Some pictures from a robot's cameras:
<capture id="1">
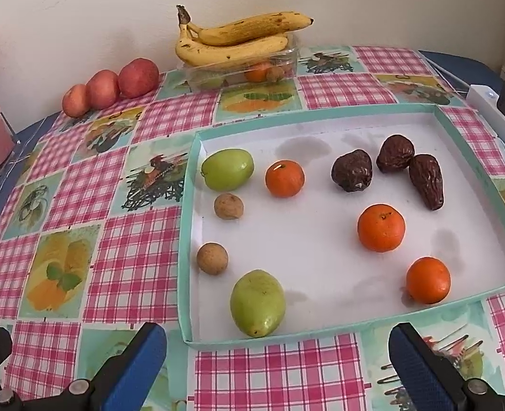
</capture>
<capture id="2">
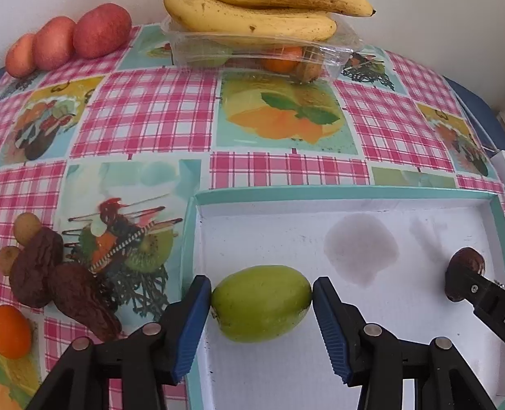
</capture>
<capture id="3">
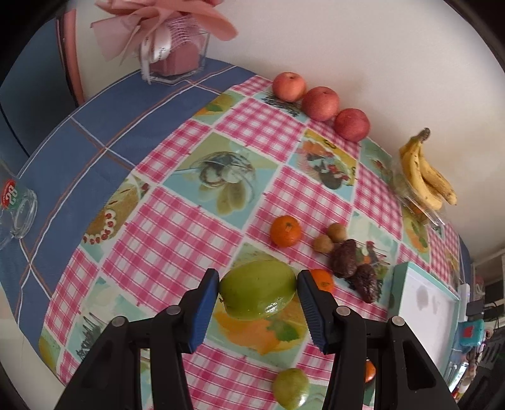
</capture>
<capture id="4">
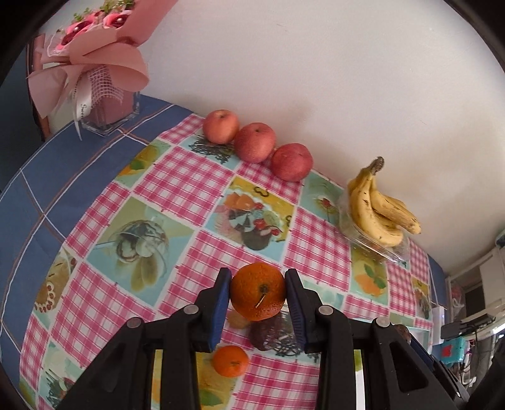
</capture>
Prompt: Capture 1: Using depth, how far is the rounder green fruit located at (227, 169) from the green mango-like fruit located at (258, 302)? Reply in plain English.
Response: Around 5.3 in, point to point.

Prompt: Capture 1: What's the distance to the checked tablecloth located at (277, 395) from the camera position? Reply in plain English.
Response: Maybe 6.6 in.

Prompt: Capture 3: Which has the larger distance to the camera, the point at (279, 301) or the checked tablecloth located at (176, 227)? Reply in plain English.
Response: The checked tablecloth located at (176, 227).

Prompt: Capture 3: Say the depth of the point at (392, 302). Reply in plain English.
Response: 8.5 in from the camera.

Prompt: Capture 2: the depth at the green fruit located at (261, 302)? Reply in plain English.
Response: The depth is 4.0 in.

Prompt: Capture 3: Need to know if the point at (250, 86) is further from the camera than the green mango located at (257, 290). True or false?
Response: True.

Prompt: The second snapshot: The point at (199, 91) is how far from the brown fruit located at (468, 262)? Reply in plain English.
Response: roughly 10.2 in

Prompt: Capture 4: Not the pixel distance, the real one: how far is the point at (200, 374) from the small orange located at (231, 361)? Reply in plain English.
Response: Just about 1.9 in.

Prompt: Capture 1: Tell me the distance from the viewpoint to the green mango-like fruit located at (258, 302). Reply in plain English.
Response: The depth is 6.9 in.

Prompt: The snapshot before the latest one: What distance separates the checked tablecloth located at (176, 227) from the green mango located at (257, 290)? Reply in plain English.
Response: Just about 5.4 in.

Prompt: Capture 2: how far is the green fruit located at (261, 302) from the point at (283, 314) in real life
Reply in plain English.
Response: 0.5 in

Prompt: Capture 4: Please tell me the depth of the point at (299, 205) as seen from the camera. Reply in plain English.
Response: The point at (299, 205) sits about 13.4 in away.

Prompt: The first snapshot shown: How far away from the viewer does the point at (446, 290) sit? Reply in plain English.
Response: The depth is 6.7 in.

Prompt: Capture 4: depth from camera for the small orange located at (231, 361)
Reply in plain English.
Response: Estimated at 6.2 in.

